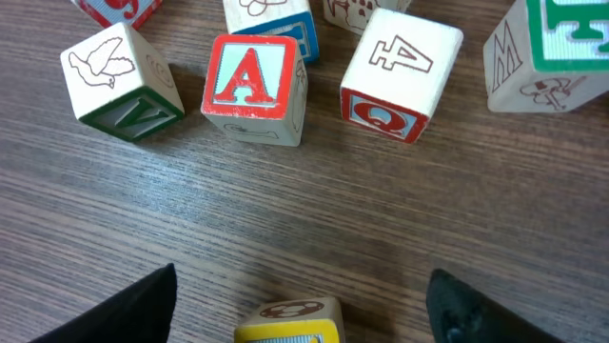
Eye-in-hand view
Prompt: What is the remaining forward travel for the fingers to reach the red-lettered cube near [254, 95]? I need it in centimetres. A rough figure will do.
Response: 3 centimeters

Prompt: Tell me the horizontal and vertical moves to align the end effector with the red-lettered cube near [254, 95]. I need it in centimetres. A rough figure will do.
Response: 2 centimeters to the left and 5 centimeters up

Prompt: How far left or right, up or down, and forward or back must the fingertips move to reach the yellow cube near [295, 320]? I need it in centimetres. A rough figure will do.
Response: 0 centimeters to the left, 0 centimeters down and 1 centimeter back

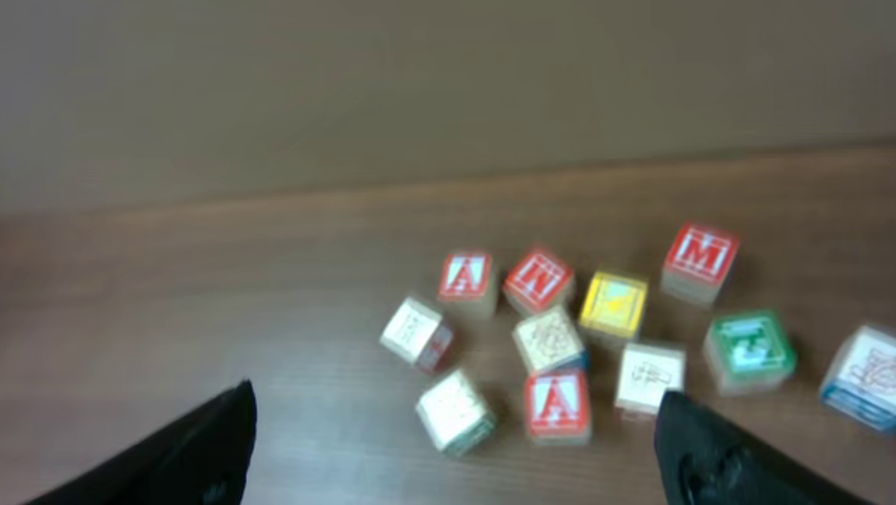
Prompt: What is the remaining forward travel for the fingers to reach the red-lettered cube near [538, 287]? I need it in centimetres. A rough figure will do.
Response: 18 centimeters

